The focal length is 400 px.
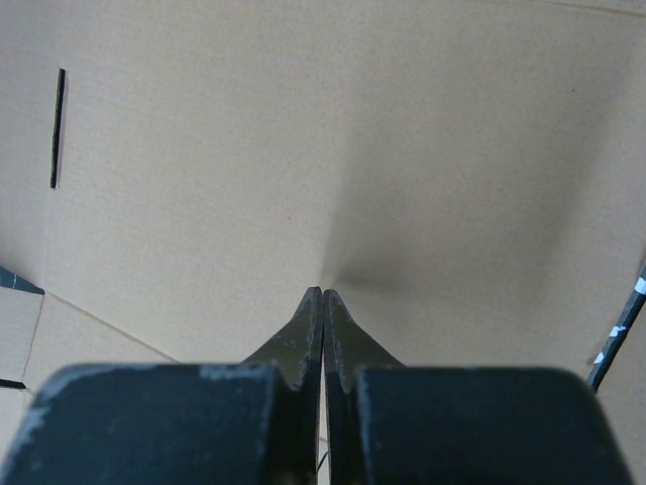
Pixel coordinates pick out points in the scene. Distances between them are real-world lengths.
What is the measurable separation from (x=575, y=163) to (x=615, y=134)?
1.3 centimetres

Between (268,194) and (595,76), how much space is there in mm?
118

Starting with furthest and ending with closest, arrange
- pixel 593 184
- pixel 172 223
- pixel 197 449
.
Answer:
pixel 172 223
pixel 593 184
pixel 197 449

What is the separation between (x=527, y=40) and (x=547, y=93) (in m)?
0.018

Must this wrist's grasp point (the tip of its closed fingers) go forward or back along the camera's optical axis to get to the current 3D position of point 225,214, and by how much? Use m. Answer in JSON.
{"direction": "forward", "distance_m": 0.022}

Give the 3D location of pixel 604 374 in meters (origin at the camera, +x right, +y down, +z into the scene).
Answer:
(0.092, 0.042, 0.130)

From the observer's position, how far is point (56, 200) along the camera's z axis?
207mm

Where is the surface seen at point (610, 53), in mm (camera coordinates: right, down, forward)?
(84, -58, 116)

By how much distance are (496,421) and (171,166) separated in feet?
0.577

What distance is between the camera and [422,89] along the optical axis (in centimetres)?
13.6

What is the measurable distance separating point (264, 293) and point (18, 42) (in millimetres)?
181

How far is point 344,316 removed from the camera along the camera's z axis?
11.2 centimetres

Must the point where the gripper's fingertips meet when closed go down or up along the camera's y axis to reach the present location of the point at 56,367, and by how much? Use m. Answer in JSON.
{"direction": "down", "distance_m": 0.051}

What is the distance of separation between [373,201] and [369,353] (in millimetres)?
74

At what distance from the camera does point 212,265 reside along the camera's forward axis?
0.585 feet

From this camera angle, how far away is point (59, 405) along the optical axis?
32 mm

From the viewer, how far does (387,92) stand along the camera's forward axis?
14.0cm

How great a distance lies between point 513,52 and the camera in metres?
0.125

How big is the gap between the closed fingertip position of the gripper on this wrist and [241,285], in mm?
44

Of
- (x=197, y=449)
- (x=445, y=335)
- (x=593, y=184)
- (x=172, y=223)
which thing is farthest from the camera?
(x=172, y=223)

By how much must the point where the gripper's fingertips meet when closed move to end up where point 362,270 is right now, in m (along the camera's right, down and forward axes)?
(0.016, -0.010, 0.005)

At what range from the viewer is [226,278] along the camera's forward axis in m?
0.177

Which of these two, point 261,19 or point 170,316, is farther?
point 170,316

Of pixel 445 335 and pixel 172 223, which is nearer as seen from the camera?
pixel 445 335

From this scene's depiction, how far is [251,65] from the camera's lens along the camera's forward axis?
0.157 metres

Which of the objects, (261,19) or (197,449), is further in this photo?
(261,19)

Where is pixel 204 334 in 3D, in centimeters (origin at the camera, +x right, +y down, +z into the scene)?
(-5.8, 4.2, 18.6)
